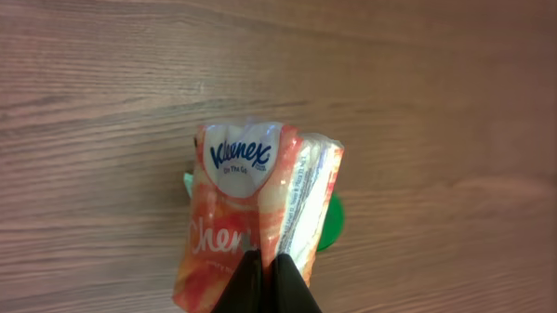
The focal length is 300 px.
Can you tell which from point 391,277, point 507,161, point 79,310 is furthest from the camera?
point 507,161

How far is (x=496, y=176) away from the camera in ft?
1.644

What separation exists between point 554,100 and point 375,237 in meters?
0.436

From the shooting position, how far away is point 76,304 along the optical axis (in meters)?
0.297

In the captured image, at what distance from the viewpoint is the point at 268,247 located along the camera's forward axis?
0.092 meters

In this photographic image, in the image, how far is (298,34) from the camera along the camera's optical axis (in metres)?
0.372

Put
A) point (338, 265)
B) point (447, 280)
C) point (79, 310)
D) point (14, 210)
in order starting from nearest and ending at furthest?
point (14, 210), point (79, 310), point (338, 265), point (447, 280)

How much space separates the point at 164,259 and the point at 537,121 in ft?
2.087

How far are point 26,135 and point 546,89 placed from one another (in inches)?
30.02

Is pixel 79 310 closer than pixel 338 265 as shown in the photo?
Yes

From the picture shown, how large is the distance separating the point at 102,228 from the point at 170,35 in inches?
8.47

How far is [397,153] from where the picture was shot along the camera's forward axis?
16.88 inches

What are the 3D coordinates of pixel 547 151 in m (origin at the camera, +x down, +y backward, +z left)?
(-0.008, -0.544, -0.478)

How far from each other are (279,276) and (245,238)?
3.0 centimetres

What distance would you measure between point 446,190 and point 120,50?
0.476 m

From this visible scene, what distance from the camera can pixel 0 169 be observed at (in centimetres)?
27.2

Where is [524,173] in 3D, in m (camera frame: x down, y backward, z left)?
(0.029, -0.526, -0.425)

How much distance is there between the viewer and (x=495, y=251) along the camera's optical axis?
1.658ft

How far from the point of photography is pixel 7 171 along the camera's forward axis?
0.274 m

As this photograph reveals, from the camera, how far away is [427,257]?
45.4 cm

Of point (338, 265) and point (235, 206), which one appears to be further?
point (338, 265)

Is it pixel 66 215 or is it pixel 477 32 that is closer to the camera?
pixel 66 215

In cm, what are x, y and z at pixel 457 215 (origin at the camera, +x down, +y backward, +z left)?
(9.3, -47.3, -27.8)
